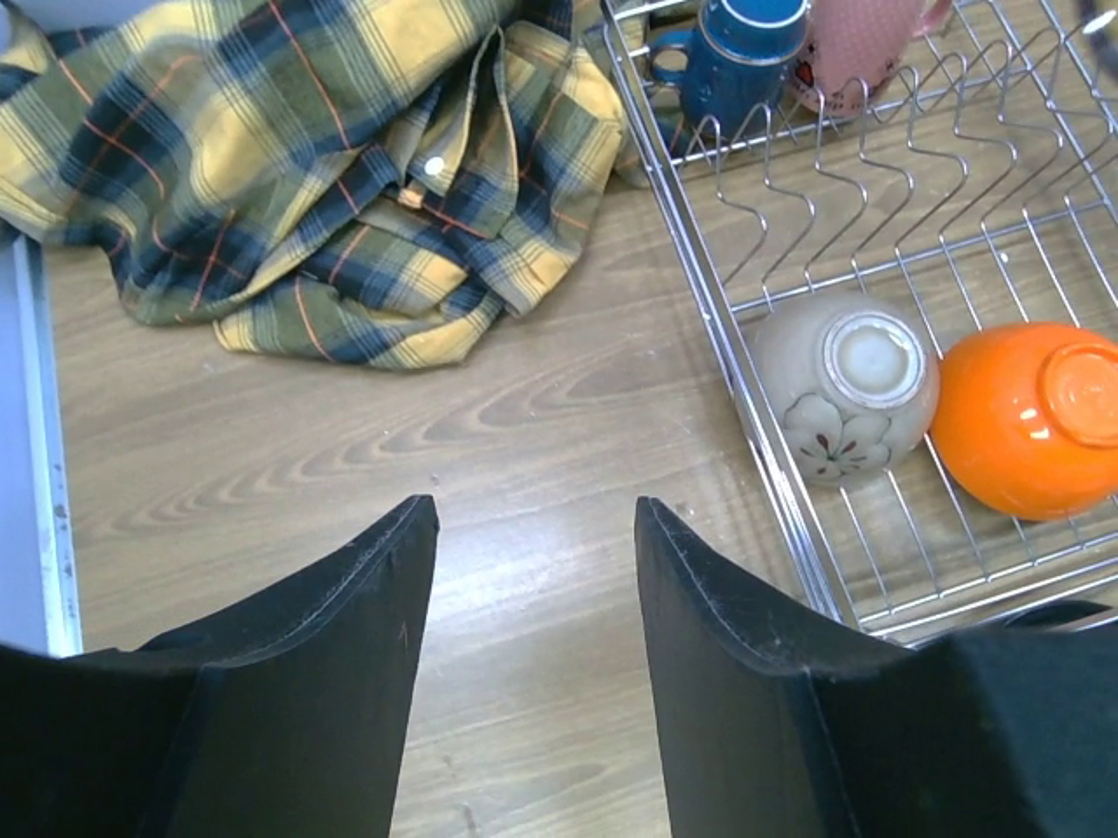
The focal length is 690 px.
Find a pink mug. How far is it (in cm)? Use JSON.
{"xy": [860, 39], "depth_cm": 40.3}
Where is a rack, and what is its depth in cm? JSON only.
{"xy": [956, 201], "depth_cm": 46.7}
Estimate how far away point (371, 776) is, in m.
0.10
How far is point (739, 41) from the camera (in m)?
0.38
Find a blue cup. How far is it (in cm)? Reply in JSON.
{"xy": [743, 44], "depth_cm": 38.0}
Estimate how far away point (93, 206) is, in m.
0.43
